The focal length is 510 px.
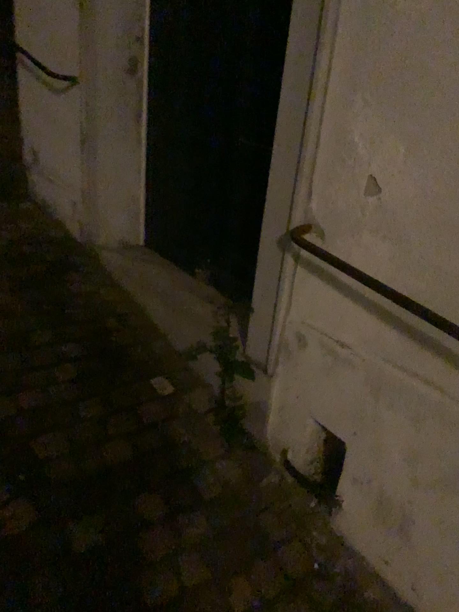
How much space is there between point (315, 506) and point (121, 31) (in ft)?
6.32

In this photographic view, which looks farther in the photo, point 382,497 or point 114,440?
point 114,440

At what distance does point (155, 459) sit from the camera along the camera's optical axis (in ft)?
5.12

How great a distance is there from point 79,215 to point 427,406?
74.7 inches

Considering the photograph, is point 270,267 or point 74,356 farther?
point 74,356

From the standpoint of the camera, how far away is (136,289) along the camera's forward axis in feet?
7.07

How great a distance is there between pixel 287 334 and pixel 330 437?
1.02 ft

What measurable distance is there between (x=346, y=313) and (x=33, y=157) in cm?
226

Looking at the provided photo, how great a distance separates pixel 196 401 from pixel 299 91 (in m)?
1.06

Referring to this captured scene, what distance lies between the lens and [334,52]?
119cm

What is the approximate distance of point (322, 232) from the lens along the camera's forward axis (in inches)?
52.3

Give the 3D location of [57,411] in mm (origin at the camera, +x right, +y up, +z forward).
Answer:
(-547, -357, 1633)

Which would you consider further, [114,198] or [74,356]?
[114,198]

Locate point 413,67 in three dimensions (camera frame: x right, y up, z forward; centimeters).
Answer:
(38, 48, 106)

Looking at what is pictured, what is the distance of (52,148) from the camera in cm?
267

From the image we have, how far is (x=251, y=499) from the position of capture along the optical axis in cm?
151

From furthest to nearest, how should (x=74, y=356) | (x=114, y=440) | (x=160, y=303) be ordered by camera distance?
1. (x=160, y=303)
2. (x=74, y=356)
3. (x=114, y=440)

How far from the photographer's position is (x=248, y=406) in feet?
5.41

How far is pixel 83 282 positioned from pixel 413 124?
1632 millimetres

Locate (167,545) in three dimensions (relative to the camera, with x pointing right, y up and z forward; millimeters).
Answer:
(-160, -640, 1331)

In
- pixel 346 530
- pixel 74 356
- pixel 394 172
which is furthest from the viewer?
pixel 74 356

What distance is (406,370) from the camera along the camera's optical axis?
3.96 ft

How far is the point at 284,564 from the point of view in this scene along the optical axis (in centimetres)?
135
